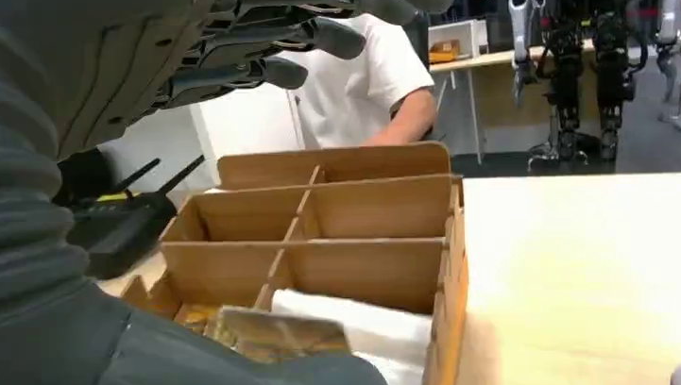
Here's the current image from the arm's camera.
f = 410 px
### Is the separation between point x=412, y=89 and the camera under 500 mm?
no

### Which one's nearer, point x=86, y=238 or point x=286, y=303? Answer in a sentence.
Comparing point x=86, y=238 with point x=286, y=303, the nearer to the camera is point x=286, y=303.

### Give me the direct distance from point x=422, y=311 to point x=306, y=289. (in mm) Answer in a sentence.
Going straight from point x=422, y=311 to point x=306, y=289 covers 72 mm.

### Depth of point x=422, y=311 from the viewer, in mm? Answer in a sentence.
The picture puts point x=422, y=311 at a depth of 242 mm.

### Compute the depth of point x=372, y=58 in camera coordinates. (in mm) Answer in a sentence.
Seen from the camera, point x=372, y=58 lies at a depth of 799 mm.

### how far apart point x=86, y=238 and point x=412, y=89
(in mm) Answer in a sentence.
The segment joining point x=86, y=238 and point x=412, y=89 has a length of 591 mm.

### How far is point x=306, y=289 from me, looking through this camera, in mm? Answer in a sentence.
The camera is separated from point x=306, y=289 by 256 mm.

